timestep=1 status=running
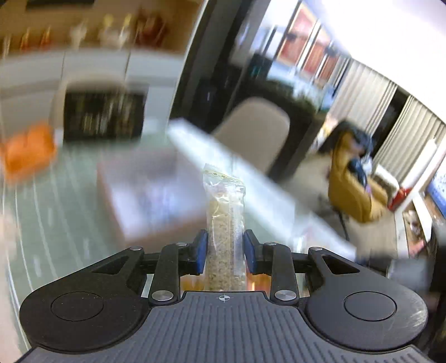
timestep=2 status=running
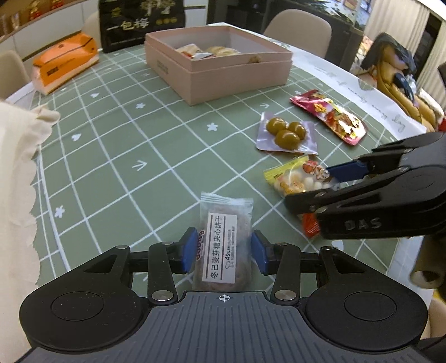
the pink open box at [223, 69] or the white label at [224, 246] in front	white label
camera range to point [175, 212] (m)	0.18
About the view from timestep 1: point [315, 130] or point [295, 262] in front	point [295, 262]
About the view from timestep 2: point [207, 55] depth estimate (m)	0.30
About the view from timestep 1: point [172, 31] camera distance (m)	1.24
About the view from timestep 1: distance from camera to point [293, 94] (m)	2.01
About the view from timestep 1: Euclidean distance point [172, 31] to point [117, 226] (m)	1.58
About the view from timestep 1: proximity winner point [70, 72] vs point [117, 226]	point [117, 226]
